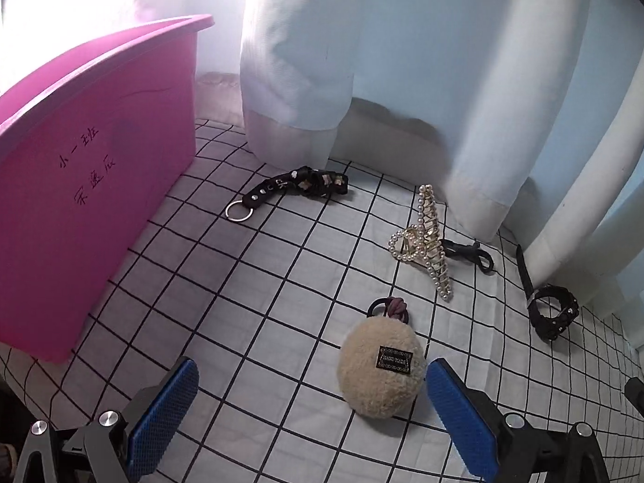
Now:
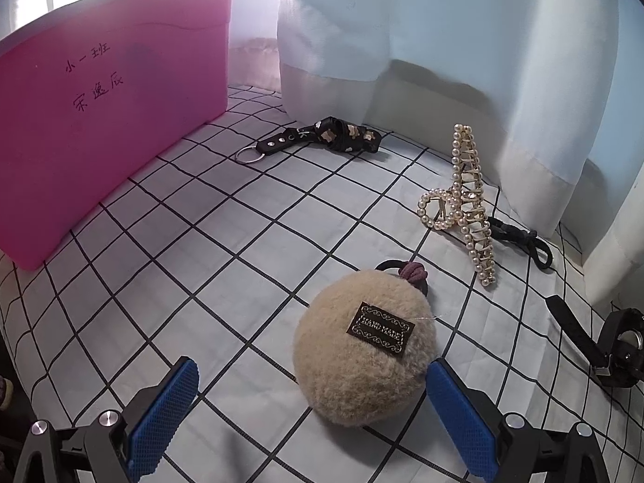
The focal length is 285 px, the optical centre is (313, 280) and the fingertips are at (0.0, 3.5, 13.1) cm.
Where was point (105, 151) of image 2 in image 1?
[107, 234]
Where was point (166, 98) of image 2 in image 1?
[150, 166]
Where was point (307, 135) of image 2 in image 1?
[286, 185]
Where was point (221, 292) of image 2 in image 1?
[265, 348]
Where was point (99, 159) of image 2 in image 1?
[103, 244]
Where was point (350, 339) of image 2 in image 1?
[379, 370]
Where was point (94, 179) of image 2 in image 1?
[102, 261]
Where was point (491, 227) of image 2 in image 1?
[445, 251]
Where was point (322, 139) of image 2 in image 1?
[299, 187]
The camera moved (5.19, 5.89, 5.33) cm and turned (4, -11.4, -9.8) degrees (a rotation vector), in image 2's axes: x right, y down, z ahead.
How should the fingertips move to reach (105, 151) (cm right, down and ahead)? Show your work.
Same point in image 1: (107, 234)
Lens distortion: too large to triangulate
Depth: about 17.7 cm
Right of the camera: about -17.8 cm
Down from the camera: about -11.1 cm
From the fingertips = (right, down, depth) - fingertips = (-17.8, -11.1, 17.7) - (0.0, 3.5, 13.1) = (-17.8, -14.6, 4.6) cm
Is that point where the fingertips would close? no
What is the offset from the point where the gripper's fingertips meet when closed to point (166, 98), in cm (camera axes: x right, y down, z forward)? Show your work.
Same point in image 1: (150, 166)
Lens distortion: too large to triangulate
Depth: about 20.4 cm
Right of the camera: about -14.0 cm
Down from the camera: about -17.4 cm
From the fingertips = (right, down, depth) - fingertips = (-14.0, -17.4, 20.4) - (0.0, 3.5, 13.1) = (-14.0, -20.9, 7.3) cm
Is that point where the fingertips would close? no
